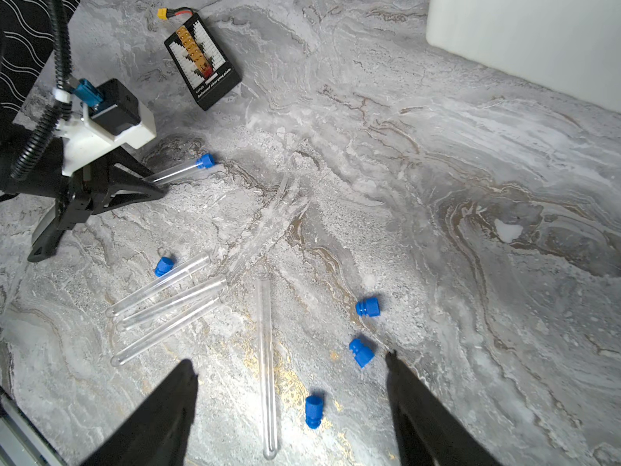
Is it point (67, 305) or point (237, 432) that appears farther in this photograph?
point (67, 305)

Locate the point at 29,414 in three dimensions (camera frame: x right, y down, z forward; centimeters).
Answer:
(-35.3, 21.3, 30.8)

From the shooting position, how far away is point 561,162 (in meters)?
0.249

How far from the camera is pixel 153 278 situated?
0.314 metres

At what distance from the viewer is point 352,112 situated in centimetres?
30.6

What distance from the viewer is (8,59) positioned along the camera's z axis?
480mm

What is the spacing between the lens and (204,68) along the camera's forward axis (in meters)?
0.345

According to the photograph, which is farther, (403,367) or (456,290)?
(456,290)

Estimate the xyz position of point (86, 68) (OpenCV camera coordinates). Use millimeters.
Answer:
(-406, -277, 440)

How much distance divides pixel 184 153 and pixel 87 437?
336 mm

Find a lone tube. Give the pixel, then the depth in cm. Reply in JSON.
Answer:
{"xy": [267, 371], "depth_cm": 26.0}

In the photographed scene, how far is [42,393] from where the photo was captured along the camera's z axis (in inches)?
12.23

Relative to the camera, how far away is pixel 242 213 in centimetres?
30.7

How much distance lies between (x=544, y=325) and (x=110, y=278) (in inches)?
18.24

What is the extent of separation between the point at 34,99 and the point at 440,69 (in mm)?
694

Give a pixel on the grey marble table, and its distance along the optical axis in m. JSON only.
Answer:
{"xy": [457, 201], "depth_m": 0.259}

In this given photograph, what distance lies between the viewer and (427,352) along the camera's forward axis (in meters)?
0.236

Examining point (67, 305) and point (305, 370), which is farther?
point (67, 305)

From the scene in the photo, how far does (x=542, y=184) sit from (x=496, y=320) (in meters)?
0.123
